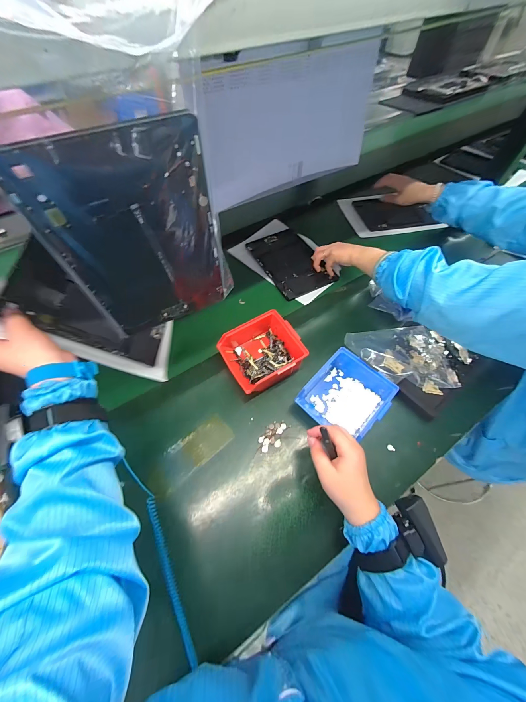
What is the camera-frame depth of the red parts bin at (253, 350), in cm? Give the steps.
Edge pixels: (229, 371), (296, 331)
Actual size parallel to the image plane ≈ 15.3 cm
Apparent size = √((296 - 229)² + (371 - 331)²) = 78 px
Focal length ≈ 260 px
Depth = focal length × actual size / apparent size = 260 × 15.3 / 78 = 51.0 cm
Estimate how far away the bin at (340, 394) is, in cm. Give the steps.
Edge pixels: (316, 373), (380, 419)
Actual size parallel to the image plane ≈ 14.3 cm
Apparent size = √((380 - 316)² + (419 - 373)²) = 79 px
Depth = focal length × actual size / apparent size = 260 × 14.3 / 79 = 47.1 cm
